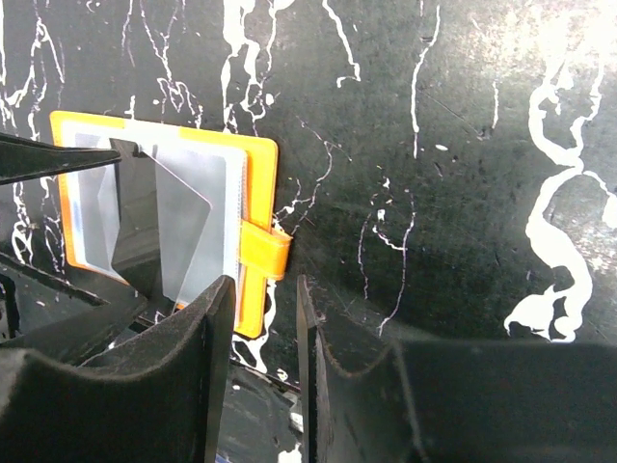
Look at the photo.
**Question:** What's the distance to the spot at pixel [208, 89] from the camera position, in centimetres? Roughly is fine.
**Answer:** Roughly 21 cm from the viewpoint.

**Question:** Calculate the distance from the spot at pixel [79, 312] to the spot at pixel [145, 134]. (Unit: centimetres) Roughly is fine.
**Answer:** Straight line: 17 cm.

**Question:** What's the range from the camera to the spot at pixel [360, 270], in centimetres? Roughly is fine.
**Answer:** Somewhere near 19 cm.

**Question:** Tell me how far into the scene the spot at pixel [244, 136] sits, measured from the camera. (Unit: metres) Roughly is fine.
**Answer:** About 0.20 m.

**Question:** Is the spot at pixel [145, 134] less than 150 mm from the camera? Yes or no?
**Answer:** no

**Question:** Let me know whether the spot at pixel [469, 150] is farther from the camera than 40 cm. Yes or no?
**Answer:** no

